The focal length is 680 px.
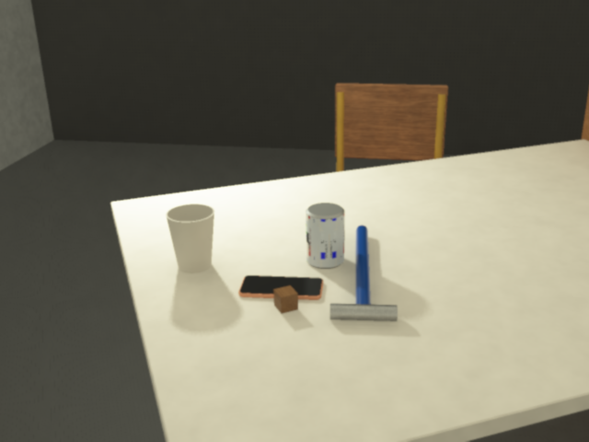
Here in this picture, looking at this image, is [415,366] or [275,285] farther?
[275,285]

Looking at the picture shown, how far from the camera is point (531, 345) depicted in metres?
1.054

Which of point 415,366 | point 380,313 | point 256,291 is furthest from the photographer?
point 256,291

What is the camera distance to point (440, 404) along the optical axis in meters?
0.930

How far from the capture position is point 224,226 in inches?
58.79

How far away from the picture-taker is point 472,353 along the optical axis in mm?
1039

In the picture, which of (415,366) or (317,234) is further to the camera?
(317,234)

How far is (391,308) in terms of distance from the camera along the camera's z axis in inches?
43.93

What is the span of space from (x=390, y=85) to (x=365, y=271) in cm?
148.0

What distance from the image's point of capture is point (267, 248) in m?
1.391

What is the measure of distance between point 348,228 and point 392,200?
19.8 cm

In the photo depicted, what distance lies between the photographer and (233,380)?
987 millimetres

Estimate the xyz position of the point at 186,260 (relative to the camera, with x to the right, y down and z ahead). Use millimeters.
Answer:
(-203, 74, 1282)

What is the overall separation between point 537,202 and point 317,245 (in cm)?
61.4

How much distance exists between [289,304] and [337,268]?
0.595ft

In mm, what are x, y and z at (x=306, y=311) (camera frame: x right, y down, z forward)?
(20, 154, 1159)

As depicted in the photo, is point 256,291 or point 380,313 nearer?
point 380,313

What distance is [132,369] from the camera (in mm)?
2377

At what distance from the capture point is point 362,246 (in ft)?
4.368

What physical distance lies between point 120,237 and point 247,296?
15.52 inches

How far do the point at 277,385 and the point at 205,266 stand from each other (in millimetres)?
386

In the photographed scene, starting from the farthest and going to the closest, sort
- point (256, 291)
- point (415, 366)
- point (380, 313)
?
point (256, 291)
point (380, 313)
point (415, 366)

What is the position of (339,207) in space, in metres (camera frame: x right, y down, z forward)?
(0.085, -0.025, 1.293)
